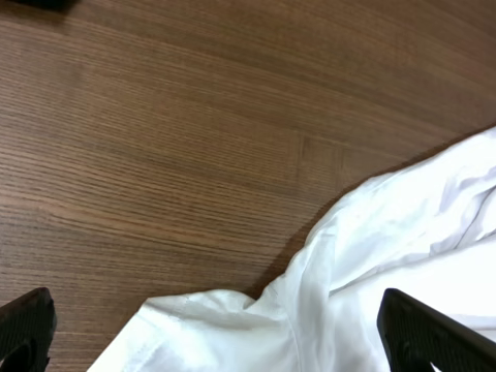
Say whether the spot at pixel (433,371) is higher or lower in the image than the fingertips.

lower

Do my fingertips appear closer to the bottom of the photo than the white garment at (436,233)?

yes

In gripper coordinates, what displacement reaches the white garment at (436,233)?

0.179 m right, 0.082 m down, 0.159 m forward

